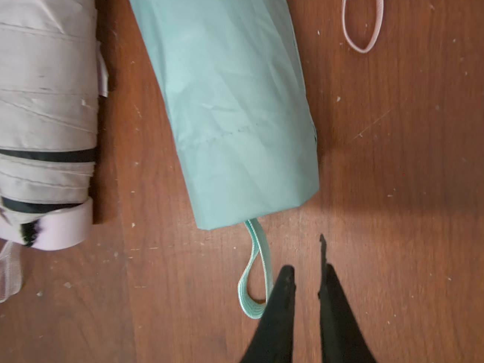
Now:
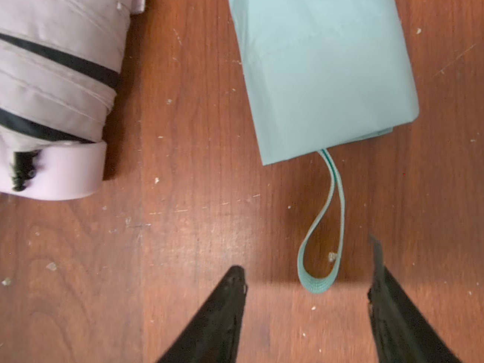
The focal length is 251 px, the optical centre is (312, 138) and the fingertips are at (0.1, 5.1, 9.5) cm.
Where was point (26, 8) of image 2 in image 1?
[10, 127]
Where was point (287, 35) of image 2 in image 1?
[199, 136]
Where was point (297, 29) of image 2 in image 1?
[205, 131]
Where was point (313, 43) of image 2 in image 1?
[218, 143]
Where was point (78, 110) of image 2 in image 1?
[62, 187]
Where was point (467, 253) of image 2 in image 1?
[386, 290]
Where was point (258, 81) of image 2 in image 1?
[185, 166]
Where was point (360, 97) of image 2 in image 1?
[255, 188]
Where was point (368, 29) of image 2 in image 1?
[259, 132]
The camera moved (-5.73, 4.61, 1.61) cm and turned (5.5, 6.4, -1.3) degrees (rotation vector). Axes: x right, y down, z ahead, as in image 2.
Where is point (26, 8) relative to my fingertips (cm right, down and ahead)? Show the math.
In image 1: (10, 127)
Lens distortion: small
With the camera's turn undone = (10, 127) rotated by (-5.5, -6.4, 1.3) degrees = (-69, 143)
Disparity in y = 143 - 8 = 135 px
Pixels from centre = 143 - 138 = 5 px
Depth = (focal length * move down - pixels from centre * move ahead) / disparity = (251 * 4.61 - 5 * 1.61) / 135 = (1157.11 - 8.05) / 135 = 1149.06 / 135 = 8.5 cm
Right of the camera ~ -9.8 cm
Down from the camera ~ -4.1 cm
From the fingertips = (right, down, depth) - fingertips = (-9.8, -4.1, 8.5) - (0.1, 5.1, 9.5) = (-9.9, -9.2, -1.0) cm
Between the fingers? no
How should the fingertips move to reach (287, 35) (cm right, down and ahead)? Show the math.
In image 1: (199, 136)
Lens distortion: small
With the camera's turn undone = (199, 136) rotated by (-5.5, -6.4, 1.3) degrees = (163, 158)
Disparity in x = 163 - 287 = -124 px
Pixels from centre = 163 - 312 = -149 px
Depth = (focal length * move right - pixels from centre * move ahead) / disparity = (251 * (-5.73) - (-149) * 1.61) / (-124) = (-1438.23 - (-239.89)) / (-124) = -1198.34 / (-124) = 9.7 cm
Right of the camera ~ -0.9 cm
Down from the camera ~ -3.7 cm
From the fingertips = (right, down, depth) - fingertips = (-0.9, -3.7, 9.7) - (0.1, 5.1, 9.5) = (-1.0, -8.8, 0.2) cm
Between the fingers? no
